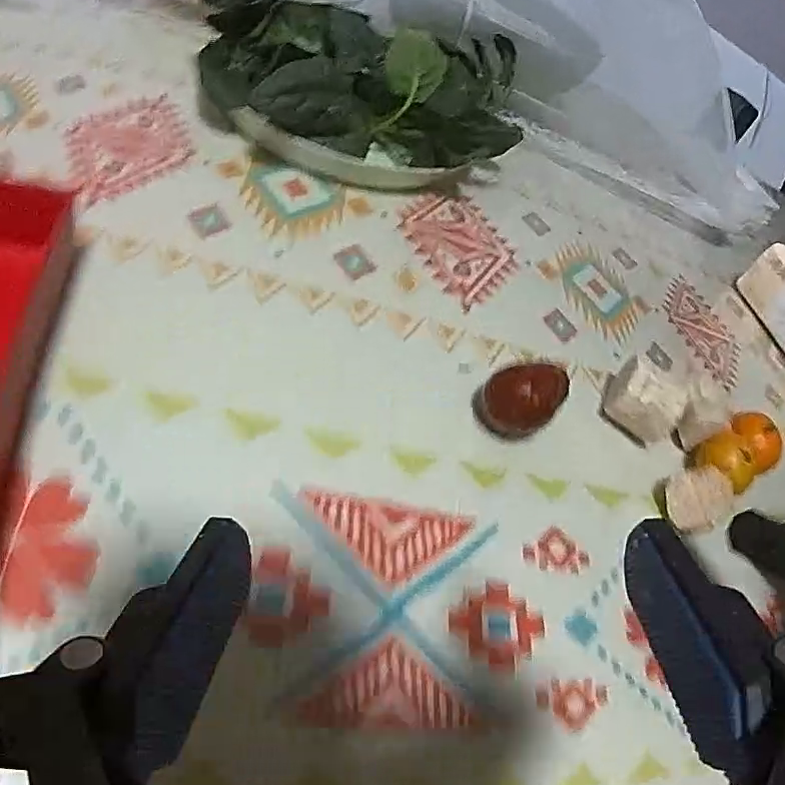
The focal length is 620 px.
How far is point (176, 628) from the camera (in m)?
0.078
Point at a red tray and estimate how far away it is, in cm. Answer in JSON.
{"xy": [39, 208], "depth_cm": 18.7}
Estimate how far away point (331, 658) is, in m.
0.166
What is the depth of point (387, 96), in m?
0.305
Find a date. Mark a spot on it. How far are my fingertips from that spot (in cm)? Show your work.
Where the fingertips would meet: at (436, 523), depth ~ 13.1 cm
Date: at (522, 396), depth ~ 23.3 cm
Forward = object depth - fingertip depth = 23.3 - 13.1 = 10.2 cm
Right of the fingertips ~ 3.2 cm
Down from the fingertips ~ -2.2 cm
Distance = sqrt(forward**2 + right**2 + down**2) = sqrt(10.2**2 + 3.2**2 + (-2.2)**2) = 10.9 cm
